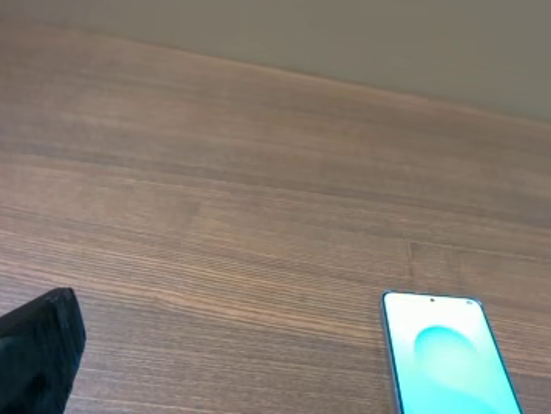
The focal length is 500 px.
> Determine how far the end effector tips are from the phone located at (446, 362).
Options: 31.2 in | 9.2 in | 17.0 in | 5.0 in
9.2 in
